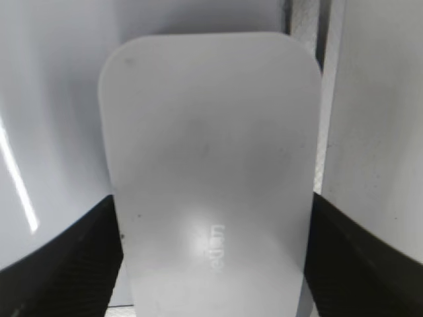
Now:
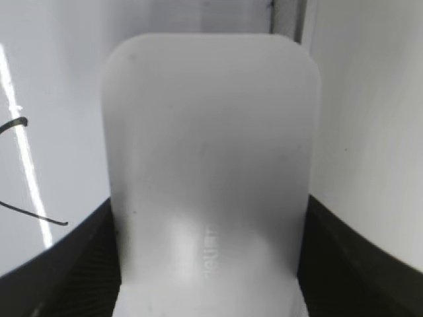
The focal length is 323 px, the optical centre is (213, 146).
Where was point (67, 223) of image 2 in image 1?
out of view
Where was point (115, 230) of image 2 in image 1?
on the gripper
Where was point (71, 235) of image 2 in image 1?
on the gripper
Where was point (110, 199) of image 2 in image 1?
on the gripper
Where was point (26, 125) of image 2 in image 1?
out of view
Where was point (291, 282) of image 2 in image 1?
moved
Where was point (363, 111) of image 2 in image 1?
out of view
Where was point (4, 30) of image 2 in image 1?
out of view
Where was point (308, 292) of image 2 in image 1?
on the gripper
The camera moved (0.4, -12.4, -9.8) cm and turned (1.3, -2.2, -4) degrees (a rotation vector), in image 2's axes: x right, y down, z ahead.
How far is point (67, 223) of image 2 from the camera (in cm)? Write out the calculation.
Same point in image 1: out of view, so can't triangulate
Depth by eye ≈ 20.1 cm
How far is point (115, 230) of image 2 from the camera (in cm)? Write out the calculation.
Same point in image 1: it moves with the camera, so can't triangulate
Depth by eye ≈ 10.0 cm
